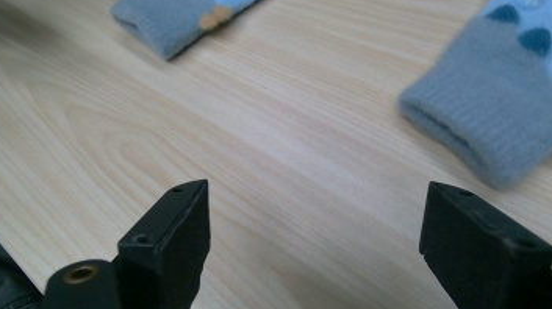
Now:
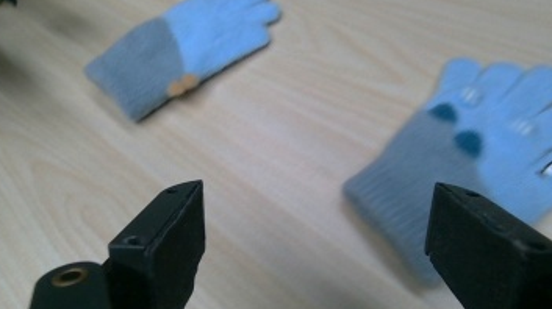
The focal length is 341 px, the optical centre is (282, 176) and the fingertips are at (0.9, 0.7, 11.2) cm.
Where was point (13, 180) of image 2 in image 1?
[48, 125]
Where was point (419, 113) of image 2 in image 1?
[476, 18]
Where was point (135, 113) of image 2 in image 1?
[168, 48]
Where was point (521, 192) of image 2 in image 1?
out of view
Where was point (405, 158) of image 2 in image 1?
[467, 62]
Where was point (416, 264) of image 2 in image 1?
[492, 162]
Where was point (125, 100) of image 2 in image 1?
[157, 34]
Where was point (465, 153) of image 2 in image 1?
[532, 53]
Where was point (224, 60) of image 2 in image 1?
out of view
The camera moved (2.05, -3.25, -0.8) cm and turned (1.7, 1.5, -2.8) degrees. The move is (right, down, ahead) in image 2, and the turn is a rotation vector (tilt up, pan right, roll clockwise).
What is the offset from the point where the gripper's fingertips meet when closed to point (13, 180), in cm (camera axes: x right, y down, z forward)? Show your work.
Same point in image 1: (48, 125)
Lens distortion: small
With the camera's turn undone = (48, 125) rotated by (-1.7, -1.5, 2.8) degrees = (38, 123)
Shift in y = 123 - 180 = -57 px
Pixels from centre = 123 - 176 = -53 px
Depth = (focal length × move down - pixels from centre × move ahead) / shift = (341 × (-3.25) - (-53) × (-0.8)) / (-57) = (-1108.25 - 42.4) / (-57) = -1150.65 / (-57) = 20.2 cm
Right of the camera ≈ -16.1 cm
Down from the camera ≈ 0.2 cm
Offset = (right, down, depth) - fingertips = (-16.1, 0.2, 20.2) - (0.9, 0.7, 11.2) = (-17.0, -0.5, 9.0) cm
Between the fingers? no
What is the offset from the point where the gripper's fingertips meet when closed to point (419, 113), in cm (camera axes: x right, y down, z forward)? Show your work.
Same point in image 1: (476, 18)
Lens distortion: small
With the camera's turn undone = (476, 18) rotated by (-1.7, -1.5, 2.8) degrees = (469, 41)
Shift in y = 41 - 113 = -72 px
Pixels from centre = 41 - 176 = -135 px
Depth = (focal length × move down - pixels from centre × move ahead) / shift = (341 × (-3.25) - (-135) × (-0.8)) / (-72) = (-1108.25 - 108) / (-72) = -1216.25 / (-72) = 16.9 cm
Right of the camera = (x - centre x) × depth / focal length = (419 - 282) × 16.9 / 341 = 6.8 cm
Down from the camera = (y - centre y) × depth / focal length = (113 - 176) × 16.9 / 341 = -3.1 cm
Offset = (right, down, depth) - fingertips = (6.8, -3.1, 16.9) - (0.9, 0.7, 11.2) = (5.9, -3.8, 5.7) cm
Between the fingers? no
